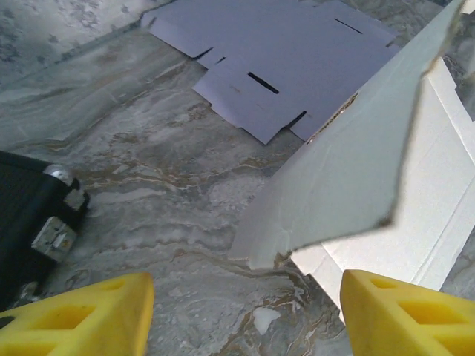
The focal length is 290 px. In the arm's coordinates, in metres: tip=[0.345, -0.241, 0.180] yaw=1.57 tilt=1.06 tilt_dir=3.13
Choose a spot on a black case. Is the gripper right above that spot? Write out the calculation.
Black case: at (43, 200)
Going straight down, the gripper lands at: (241, 342)
Offset right in the image ≈ -0.149 m
Offset up in the image ≈ 0.085 m
Image right, in the arm's axes = (cos(yaw), sin(yaw)) = (cos(1.57), sin(1.57)) = (0.001, 1.000)
Image up, in the arm's axes = (-sin(yaw), cos(yaw)) = (-1.000, 0.001)
Move = offset right · image right + offset up · image up = -0.149 · (0.001, 1.000) + 0.085 · (-1.000, 0.001) = (-0.085, -0.149) m
New position = tip + move = (0.345, -0.241) + (-0.085, -0.149) = (0.260, -0.390) m
Length of the move = √((-0.085)² + (-0.149)²) = 0.172 m
Lined up (within 0.02 m)? 0.172 ≥ 0.02, so no
